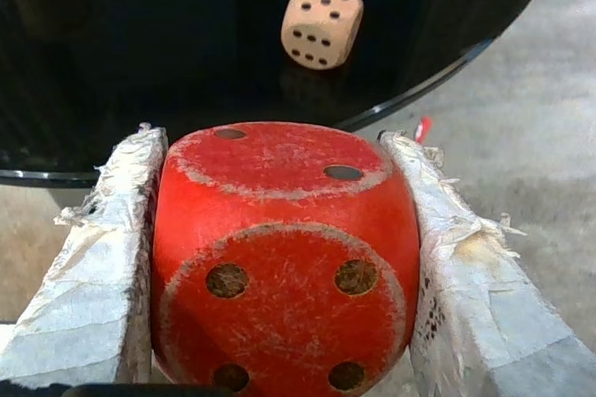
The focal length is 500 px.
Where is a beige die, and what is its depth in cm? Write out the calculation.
Location: (322, 18)
Endpoints: (286, 11), (356, 34)
Size in the image = √((356 - 286)² + (34 - 11)²) = 74 px
True size ≈ 5.4 cm
Depth = focal length · true size / size in the image = 500 · 5.4 / 74 = 36.5 cm
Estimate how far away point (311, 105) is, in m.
0.383
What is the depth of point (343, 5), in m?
0.362
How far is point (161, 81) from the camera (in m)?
0.401
